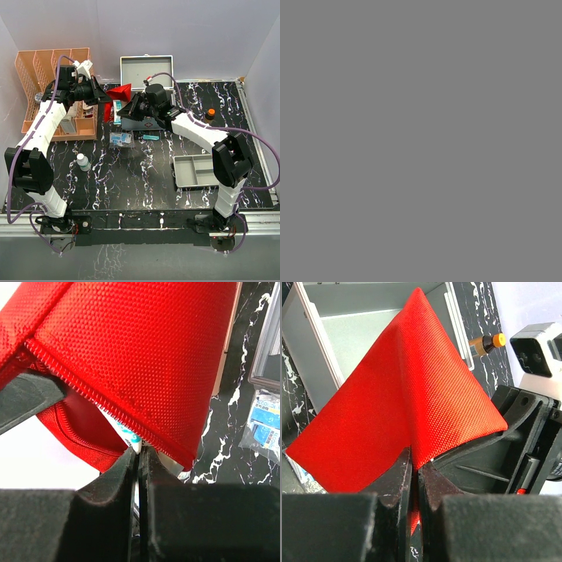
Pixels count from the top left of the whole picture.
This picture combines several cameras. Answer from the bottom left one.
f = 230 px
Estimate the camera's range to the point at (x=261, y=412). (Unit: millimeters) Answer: 274 mm, roughly.
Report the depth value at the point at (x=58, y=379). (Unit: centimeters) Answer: Roughly 13.5 cm from the viewpoint.
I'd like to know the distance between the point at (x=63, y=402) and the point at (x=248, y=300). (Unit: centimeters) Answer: I'd say 28.8 cm.
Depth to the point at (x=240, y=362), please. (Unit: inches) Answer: Somewhere near 12.3 in.
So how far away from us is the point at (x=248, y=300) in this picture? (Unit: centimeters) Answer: Close to 29.8 cm.
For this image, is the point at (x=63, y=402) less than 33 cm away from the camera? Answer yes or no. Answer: yes
